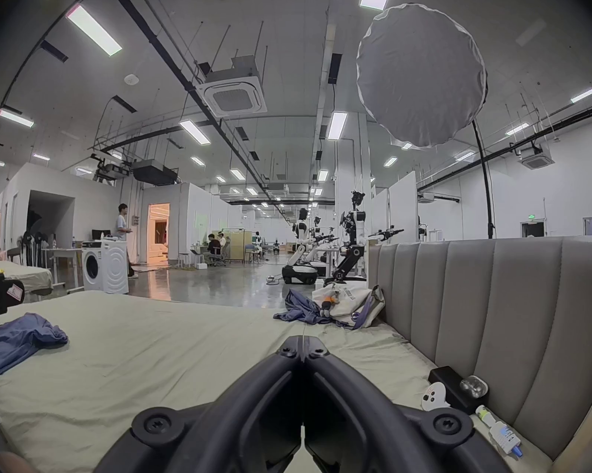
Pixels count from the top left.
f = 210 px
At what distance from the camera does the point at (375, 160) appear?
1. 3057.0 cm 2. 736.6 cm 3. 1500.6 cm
2.
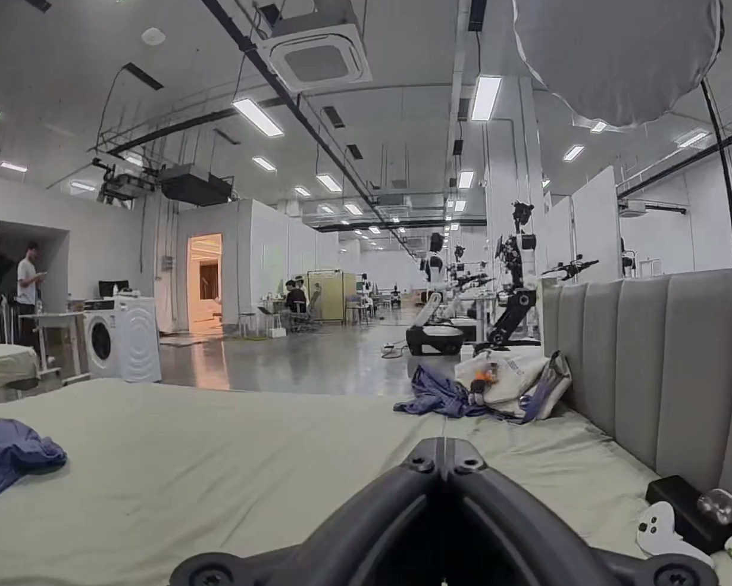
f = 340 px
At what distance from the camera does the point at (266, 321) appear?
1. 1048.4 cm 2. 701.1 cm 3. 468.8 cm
2.
